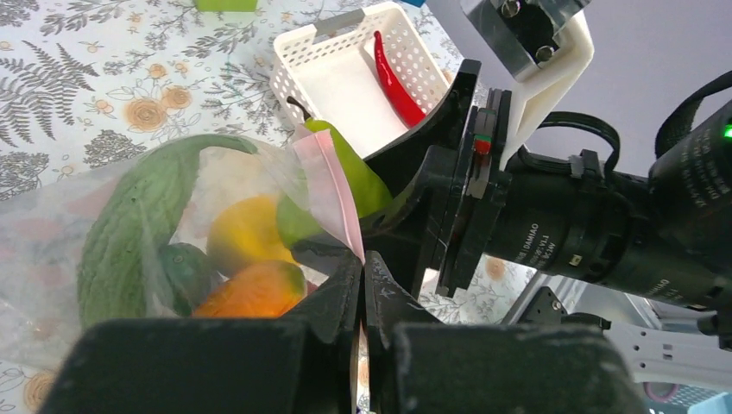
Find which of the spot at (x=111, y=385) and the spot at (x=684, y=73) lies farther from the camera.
the spot at (x=684, y=73)
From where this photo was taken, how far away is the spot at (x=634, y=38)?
52.0 centimetres
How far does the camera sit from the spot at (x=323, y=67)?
53.4 centimetres
